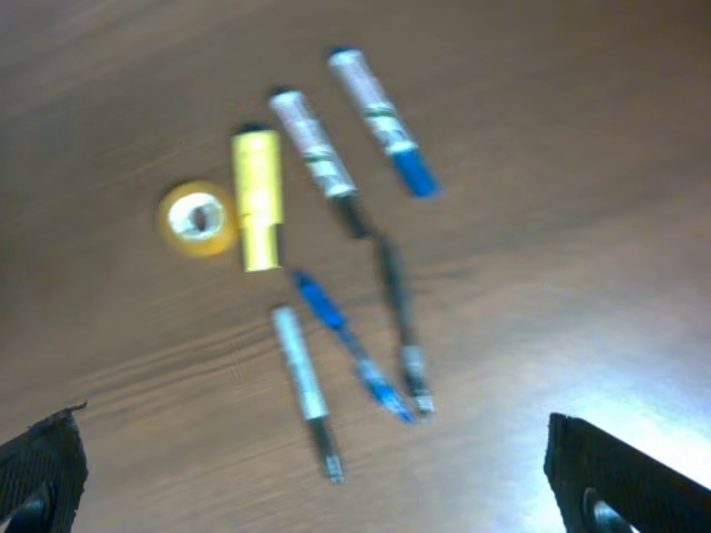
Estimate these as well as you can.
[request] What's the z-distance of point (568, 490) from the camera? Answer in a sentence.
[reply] The depth is 91 millimetres.
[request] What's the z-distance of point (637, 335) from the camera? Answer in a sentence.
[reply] The depth is 371 millimetres.
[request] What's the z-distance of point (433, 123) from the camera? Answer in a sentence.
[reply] The depth is 389 millimetres.
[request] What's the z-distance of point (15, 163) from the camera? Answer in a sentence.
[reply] The depth is 389 millimetres.
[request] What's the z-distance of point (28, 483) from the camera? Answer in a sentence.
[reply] The depth is 72 millimetres.
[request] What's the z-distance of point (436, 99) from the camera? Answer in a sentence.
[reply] The depth is 391 millimetres.
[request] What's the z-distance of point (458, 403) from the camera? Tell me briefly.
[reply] About 366 millimetres from the camera.
